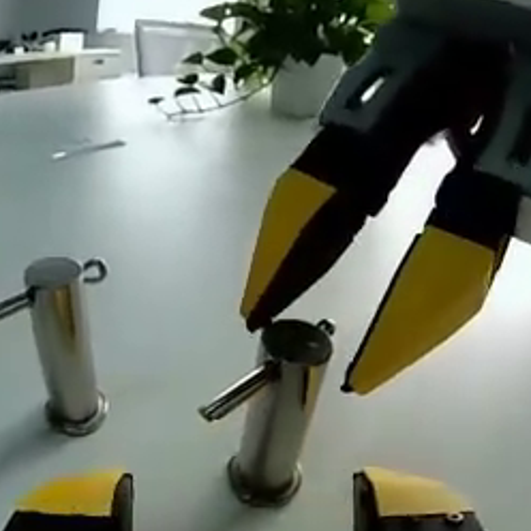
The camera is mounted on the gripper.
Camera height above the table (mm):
137
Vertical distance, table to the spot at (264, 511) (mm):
0
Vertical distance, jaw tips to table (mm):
29
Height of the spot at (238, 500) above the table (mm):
0
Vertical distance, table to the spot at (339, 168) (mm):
102
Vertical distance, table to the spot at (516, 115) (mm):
132
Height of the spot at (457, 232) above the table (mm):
99
